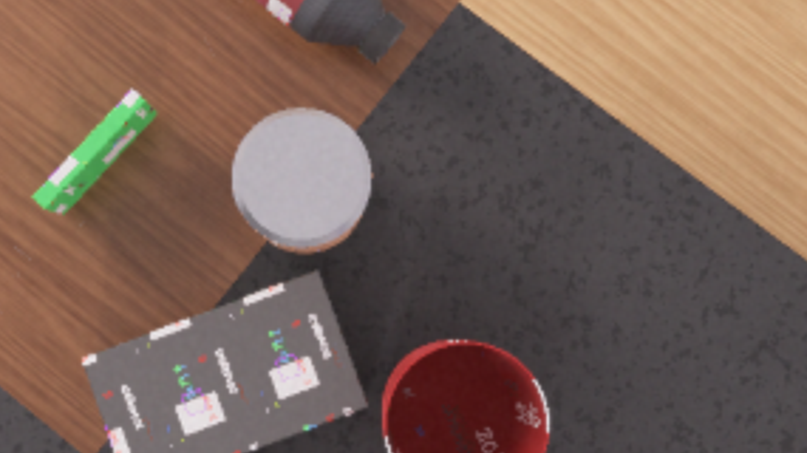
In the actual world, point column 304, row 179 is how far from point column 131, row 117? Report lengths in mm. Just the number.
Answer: 124
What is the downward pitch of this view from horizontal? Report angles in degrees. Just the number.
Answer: 85
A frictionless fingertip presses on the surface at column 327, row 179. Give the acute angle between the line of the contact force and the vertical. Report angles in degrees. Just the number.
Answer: 0
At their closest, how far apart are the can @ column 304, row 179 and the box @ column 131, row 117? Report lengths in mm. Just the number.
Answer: 66
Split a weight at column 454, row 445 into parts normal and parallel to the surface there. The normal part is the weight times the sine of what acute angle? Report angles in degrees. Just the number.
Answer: 90
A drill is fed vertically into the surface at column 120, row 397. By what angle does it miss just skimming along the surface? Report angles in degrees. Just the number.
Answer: 90
